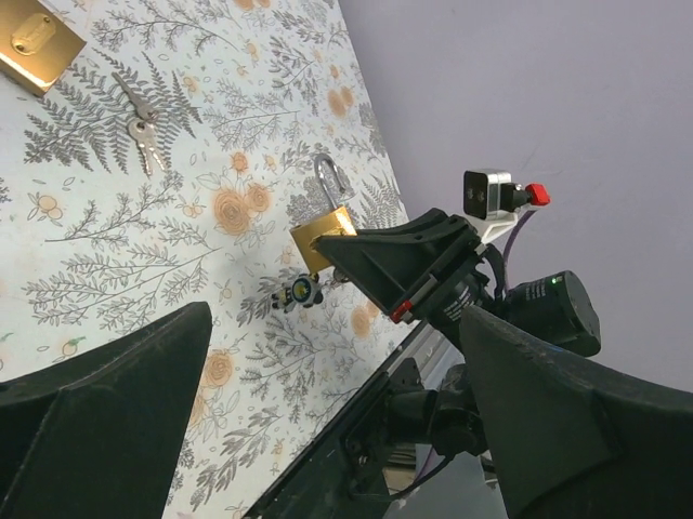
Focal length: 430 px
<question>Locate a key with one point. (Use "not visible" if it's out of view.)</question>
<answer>(300, 292)</answer>
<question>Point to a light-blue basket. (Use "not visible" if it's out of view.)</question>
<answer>not visible</answer>
